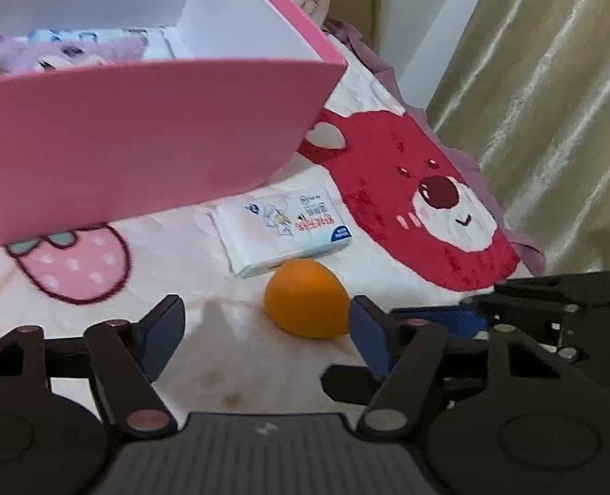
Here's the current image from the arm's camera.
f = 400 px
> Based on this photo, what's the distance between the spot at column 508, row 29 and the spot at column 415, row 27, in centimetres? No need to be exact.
about 32 centimetres
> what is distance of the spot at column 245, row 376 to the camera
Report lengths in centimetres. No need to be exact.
about 19 centimetres
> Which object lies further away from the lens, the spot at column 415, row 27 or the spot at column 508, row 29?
the spot at column 415, row 27
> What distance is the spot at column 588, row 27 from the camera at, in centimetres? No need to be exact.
about 47 centimetres
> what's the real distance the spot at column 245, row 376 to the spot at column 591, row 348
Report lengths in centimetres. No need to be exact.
about 16 centimetres
